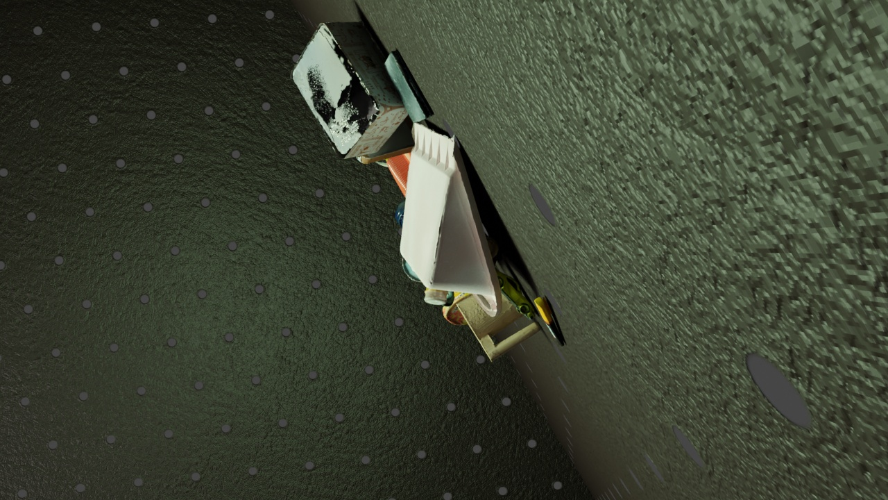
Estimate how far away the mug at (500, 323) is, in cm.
111.9
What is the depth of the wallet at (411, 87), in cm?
88.7
